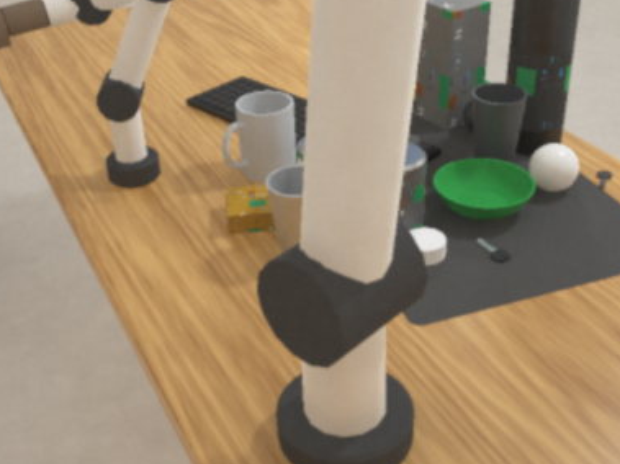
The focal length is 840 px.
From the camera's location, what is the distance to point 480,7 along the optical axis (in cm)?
121.8

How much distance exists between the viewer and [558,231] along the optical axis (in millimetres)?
1054

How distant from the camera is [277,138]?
45.26 inches

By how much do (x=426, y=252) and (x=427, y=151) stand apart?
10.42 inches

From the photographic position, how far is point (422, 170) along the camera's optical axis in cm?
100.0

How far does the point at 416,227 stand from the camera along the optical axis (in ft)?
3.397

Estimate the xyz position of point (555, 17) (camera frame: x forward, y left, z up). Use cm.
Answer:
(110.4, -32.3, 28.4)

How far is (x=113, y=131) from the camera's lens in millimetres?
1155

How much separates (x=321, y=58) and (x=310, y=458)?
14.13 inches

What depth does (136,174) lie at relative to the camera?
1169 mm

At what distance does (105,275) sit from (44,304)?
1.341 m

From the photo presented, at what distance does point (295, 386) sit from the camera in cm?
78.9

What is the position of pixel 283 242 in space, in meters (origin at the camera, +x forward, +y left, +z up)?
(1.015, 0.032, -0.013)

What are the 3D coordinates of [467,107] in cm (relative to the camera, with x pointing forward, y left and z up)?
(126.3, -23.6, 18.9)

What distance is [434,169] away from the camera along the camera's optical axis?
1198mm
